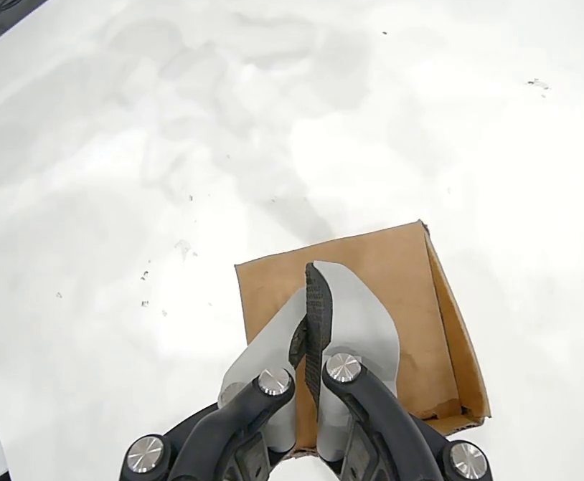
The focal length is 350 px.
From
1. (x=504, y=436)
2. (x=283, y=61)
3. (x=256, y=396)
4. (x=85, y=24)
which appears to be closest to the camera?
(x=256, y=396)

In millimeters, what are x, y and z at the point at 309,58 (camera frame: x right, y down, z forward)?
(12, -140, 279)

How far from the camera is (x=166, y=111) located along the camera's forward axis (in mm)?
299

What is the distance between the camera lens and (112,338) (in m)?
0.247

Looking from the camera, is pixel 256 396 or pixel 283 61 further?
pixel 283 61

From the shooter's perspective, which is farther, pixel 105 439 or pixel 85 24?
pixel 85 24

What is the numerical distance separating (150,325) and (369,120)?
0.210m

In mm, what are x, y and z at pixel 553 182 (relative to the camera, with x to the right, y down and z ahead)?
(162, -37, 201)

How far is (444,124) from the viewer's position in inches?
9.16

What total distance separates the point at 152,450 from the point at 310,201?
0.620 ft

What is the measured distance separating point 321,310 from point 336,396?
0.094 ft

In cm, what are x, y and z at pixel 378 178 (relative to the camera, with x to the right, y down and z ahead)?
(5.6, -4.1, 23.3)

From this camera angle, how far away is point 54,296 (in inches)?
10.63

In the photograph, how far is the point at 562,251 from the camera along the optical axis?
18.7 centimetres

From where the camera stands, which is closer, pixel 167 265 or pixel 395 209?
pixel 395 209

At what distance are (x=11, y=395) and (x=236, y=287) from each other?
18.8cm

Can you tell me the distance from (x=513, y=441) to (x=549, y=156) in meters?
0.175

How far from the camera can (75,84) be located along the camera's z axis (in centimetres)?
33.7

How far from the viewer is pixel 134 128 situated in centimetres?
30.1

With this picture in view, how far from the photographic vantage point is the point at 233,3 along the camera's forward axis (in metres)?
0.319

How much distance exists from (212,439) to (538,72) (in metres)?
0.290

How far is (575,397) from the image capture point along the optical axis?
0.162m

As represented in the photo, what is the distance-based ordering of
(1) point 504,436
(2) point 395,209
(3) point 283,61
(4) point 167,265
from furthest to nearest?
1. (3) point 283,61
2. (4) point 167,265
3. (2) point 395,209
4. (1) point 504,436
